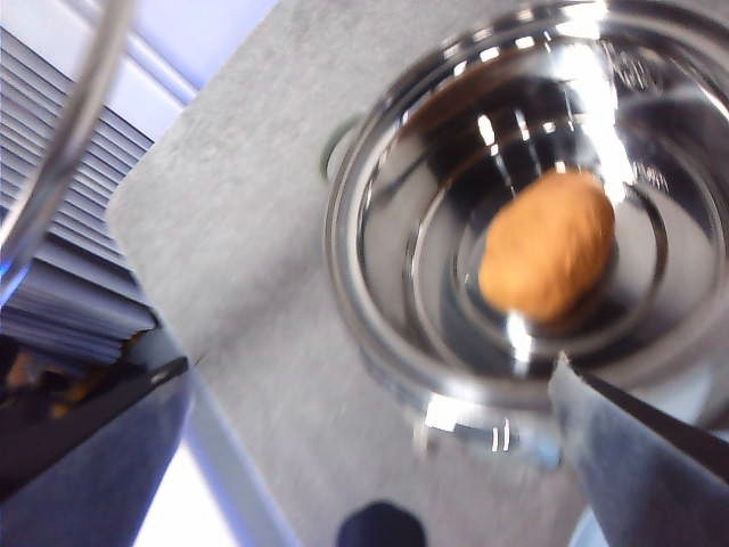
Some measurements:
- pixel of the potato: 549,245
